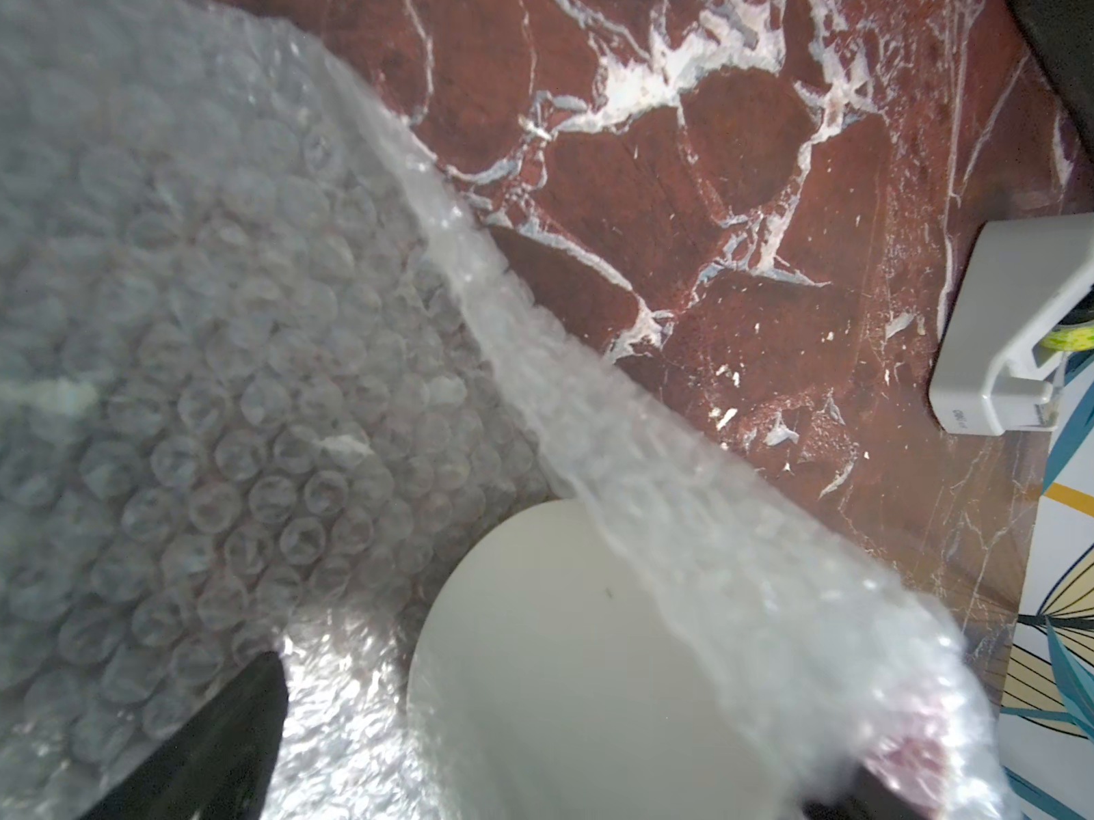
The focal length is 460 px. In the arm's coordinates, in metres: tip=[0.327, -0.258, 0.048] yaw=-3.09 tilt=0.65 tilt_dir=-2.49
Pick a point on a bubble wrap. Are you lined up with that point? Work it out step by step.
Bubble wrap: pixel (188, 431)
Going straight down, the gripper lands at: (432, 600)
Gap right in the image: about -0.051 m
Gap up in the image: about 0.047 m
Image right, in the arm's axes = (cos(yaw), sin(yaw)) = (cos(-3.09), sin(-3.09)) = (-0.999, -0.052)
Image up, in the arm's axes = (-sin(yaw), cos(yaw)) = (0.052, -0.999)
Move = gap right * image right + gap up * image up = -0.051 * (-0.999, -0.052) + 0.047 * (0.052, -0.999) = (0.053, -0.044) m
Goal = tip + move = (0.327, -0.258) + (0.053, -0.044) = (0.380, -0.302) m
Length of the move = sqrt(0.053^2 + (-0.044)^2) = 0.069 m
Lined up (within 0.02 m)? 0.069 >= 0.02, so no
